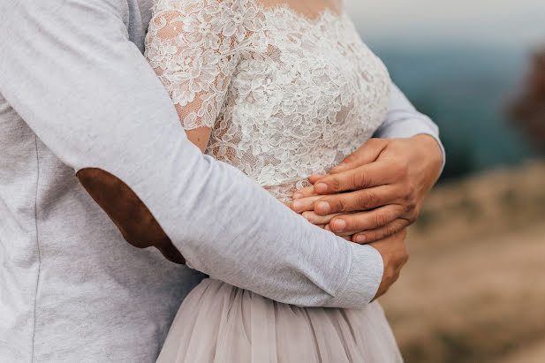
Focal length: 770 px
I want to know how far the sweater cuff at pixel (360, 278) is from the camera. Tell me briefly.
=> Looks like 104.1 centimetres.
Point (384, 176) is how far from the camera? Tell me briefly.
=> 111.6 centimetres or so.
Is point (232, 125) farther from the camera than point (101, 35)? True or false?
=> true
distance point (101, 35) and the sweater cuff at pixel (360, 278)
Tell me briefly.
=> Best guess: 46.4 centimetres.
